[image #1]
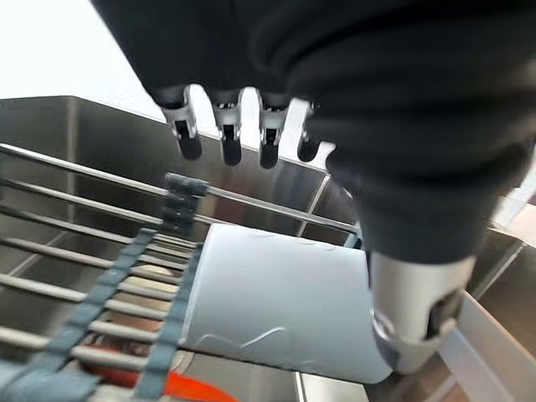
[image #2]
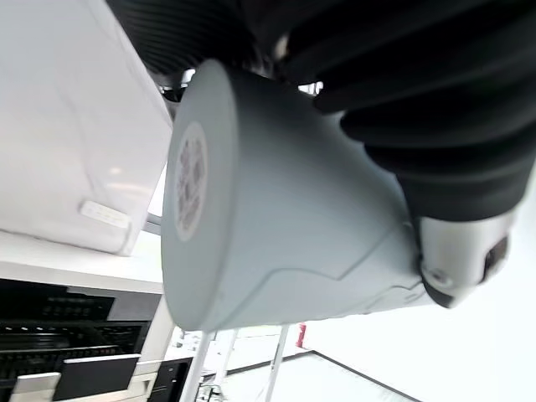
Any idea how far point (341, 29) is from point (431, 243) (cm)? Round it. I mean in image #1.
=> 5 centimetres
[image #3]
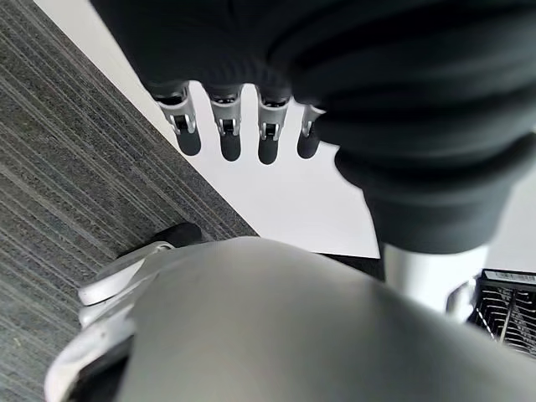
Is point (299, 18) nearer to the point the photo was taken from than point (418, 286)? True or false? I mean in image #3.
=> true
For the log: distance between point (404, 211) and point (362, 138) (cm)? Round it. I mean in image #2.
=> 4 centimetres
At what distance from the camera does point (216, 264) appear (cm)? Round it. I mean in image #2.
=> 6 centimetres
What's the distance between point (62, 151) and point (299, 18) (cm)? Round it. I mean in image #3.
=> 61 centimetres
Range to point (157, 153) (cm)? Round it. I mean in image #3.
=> 58 centimetres
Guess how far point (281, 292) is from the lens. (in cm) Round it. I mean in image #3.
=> 8 centimetres
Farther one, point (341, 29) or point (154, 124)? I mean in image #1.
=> point (154, 124)
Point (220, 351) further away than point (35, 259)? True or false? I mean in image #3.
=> false
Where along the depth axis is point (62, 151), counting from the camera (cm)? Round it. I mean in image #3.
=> 50 centimetres
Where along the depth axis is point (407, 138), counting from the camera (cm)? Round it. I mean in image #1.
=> 5 centimetres
